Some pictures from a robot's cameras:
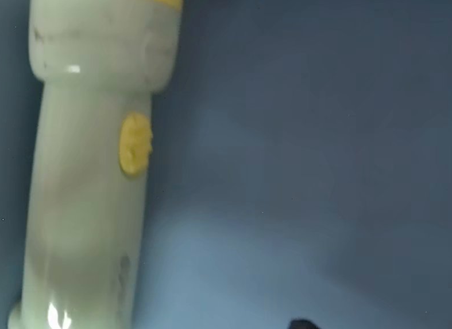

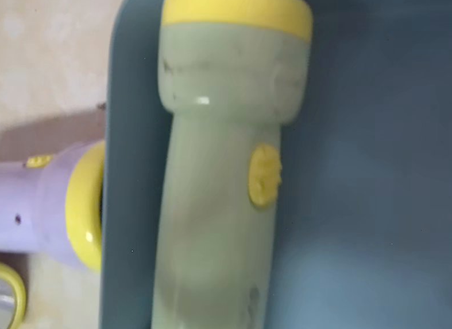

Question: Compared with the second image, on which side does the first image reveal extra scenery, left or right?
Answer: right

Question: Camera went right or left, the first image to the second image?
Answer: left

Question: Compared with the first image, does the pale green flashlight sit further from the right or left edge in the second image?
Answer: left

